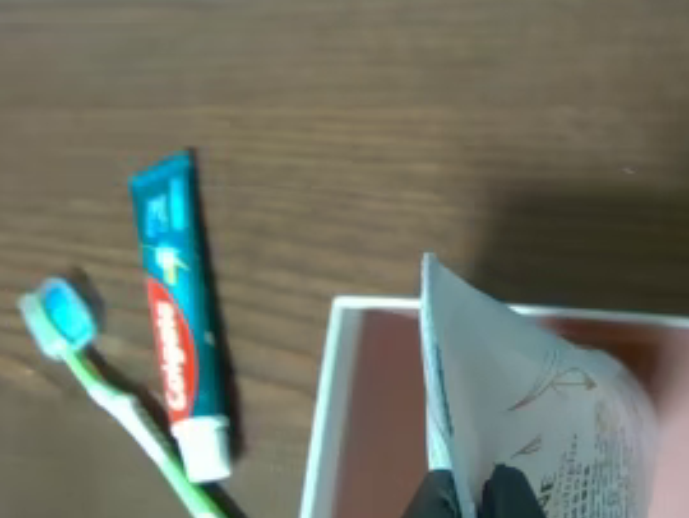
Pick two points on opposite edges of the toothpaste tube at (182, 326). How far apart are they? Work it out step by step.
True size: about 14.5 cm
Edges: (161, 162), (202, 481)
Size in the image = sqrt((202 - 161)^2 + (481 - 162)^2) = 322 px
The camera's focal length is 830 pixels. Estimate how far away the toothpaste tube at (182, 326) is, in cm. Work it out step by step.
Depth = focal length * true size / size in the image = 830 * 14.5 / 322 = 37.4 cm
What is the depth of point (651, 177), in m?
0.31
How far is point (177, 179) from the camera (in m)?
0.38
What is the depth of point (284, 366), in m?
0.35
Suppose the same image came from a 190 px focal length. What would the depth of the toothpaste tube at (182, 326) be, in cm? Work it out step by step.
Depth = focal length * true size / size in the image = 190 * 14.5 / 322 = 8.6 cm
